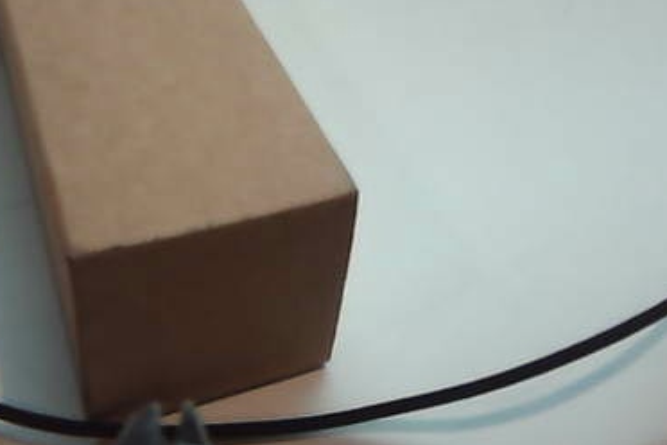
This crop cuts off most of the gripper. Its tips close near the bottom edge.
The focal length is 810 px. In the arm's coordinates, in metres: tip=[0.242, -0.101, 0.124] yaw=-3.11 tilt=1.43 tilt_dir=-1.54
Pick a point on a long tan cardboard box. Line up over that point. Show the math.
Long tan cardboard box: at (144, 74)
Spot straight below the gripper: below the image
Offset right in the image: about -0.017 m
Offset up in the image: about 0.116 m
Image right, in the arm's axes = (cos(yaw), sin(yaw)) = (cos(-3.11), sin(-3.11)) = (-1.000, -0.032)
Image up, in the arm's axes = (-sin(yaw), cos(yaw)) = (0.032, -1.000)
Move = offset right * image right + offset up * image up = -0.017 * (-1.000, -0.032) + 0.116 * (0.032, -1.000) = (0.021, -0.115) m
Goal = tip + move = (0.242, -0.101) + (0.021, -0.115) = (0.263, -0.216) m
Distance to move = sqrt(0.021^2 + (-0.115)^2) = 0.117 m
Lined up to begin with (within 0.02 m)? 0.117 >= 0.02, so no
